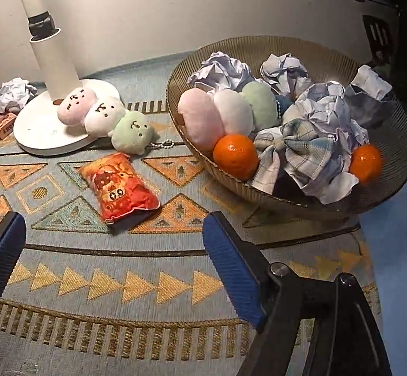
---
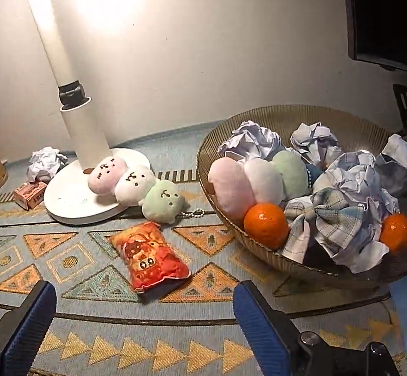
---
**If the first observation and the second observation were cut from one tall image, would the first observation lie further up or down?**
Down

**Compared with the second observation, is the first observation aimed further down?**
Yes

